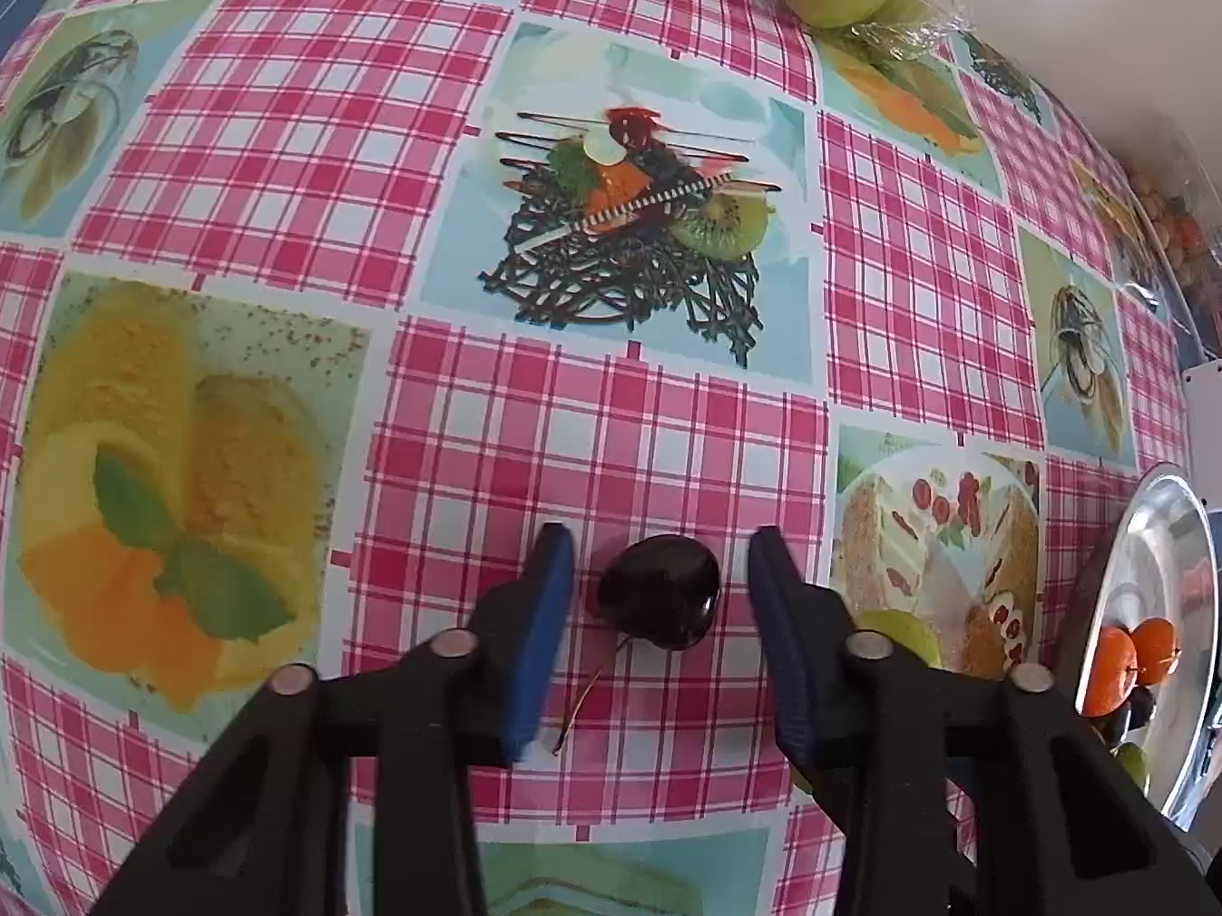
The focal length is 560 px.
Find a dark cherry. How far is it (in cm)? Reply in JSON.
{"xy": [662, 586], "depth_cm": 11.2}
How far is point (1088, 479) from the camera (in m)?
0.20
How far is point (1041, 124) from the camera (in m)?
0.30
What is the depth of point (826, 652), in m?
0.08
